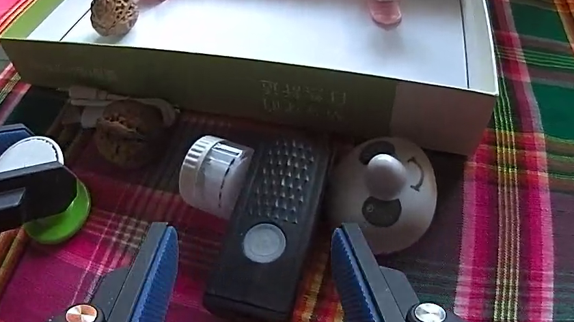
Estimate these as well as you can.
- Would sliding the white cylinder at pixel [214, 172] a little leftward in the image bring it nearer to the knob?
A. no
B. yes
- A
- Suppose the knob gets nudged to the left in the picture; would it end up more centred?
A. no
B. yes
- B
